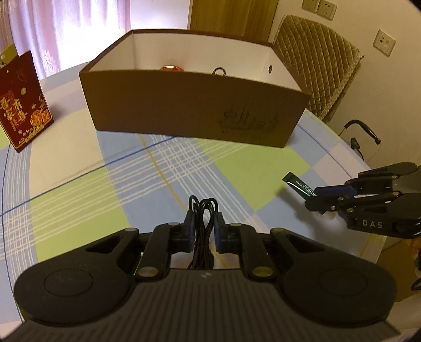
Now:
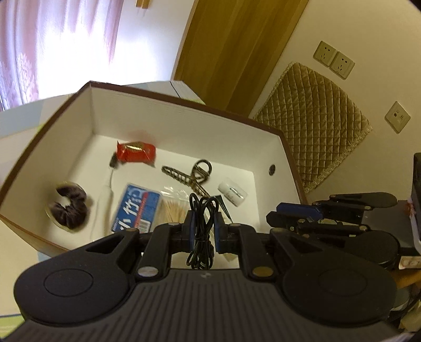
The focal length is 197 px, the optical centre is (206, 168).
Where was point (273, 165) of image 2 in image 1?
[270, 65]
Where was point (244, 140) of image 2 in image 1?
[246, 53]
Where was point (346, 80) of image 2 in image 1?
[332, 21]
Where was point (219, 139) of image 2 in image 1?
[228, 55]
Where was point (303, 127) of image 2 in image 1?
[305, 65]
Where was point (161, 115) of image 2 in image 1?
[185, 43]
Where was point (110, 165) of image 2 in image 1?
hidden
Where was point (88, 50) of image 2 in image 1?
[106, 39]
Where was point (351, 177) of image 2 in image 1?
[358, 103]
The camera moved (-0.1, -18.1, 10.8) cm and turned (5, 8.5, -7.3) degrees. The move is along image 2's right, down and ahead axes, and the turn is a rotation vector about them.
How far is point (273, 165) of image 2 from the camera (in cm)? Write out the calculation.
In image 1: (270, 65)
Lens distortion: too large to triangulate
Depth ≈ 32.7 cm
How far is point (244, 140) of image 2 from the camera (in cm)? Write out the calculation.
In image 1: (246, 53)
Lens distortion: too large to triangulate
Depth ≈ 33.8 cm
